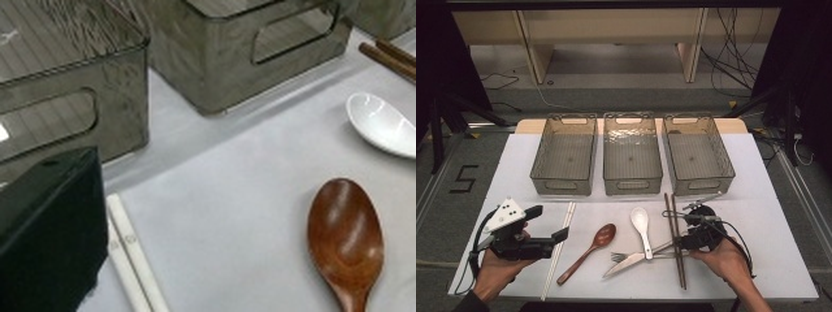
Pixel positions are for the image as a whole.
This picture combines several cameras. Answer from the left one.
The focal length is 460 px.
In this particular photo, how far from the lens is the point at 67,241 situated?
80 mm

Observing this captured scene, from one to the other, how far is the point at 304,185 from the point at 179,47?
0.119m

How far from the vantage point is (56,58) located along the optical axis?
348mm

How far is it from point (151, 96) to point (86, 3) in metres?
0.074

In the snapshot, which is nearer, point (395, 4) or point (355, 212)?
point (355, 212)

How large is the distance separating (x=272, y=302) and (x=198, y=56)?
0.150 metres

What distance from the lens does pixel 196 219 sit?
26.0cm

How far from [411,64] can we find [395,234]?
6.83 inches

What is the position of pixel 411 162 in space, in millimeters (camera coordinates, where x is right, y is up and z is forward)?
(136, -5, 295)

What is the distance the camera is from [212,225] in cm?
25.8

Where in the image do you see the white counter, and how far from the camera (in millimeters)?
(238,198), 271 millimeters

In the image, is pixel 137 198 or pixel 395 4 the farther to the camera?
pixel 395 4

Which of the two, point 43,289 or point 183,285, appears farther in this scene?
point 183,285

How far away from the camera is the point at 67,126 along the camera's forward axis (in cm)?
30.2

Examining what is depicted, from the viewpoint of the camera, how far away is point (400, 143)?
0.946ft

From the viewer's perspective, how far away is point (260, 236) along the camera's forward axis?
0.831ft

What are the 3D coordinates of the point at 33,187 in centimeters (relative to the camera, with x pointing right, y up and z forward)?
(-2.8, -0.5, 7.8)

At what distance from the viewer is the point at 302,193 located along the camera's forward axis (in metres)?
0.274
